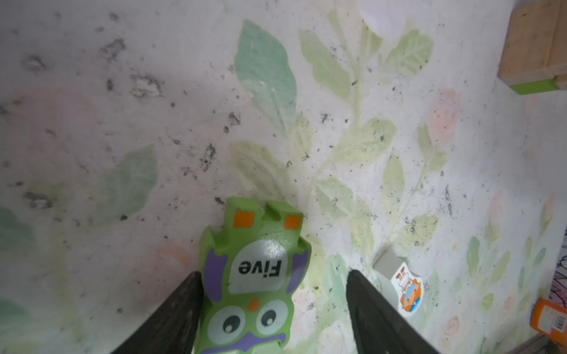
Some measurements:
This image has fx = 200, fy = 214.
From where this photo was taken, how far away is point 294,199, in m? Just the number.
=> 0.119
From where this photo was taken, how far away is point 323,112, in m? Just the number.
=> 0.120
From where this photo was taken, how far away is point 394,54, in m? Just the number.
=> 0.138
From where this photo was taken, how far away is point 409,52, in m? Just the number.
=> 0.144
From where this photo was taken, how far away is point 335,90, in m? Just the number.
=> 0.122
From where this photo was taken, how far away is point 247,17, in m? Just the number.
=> 0.096
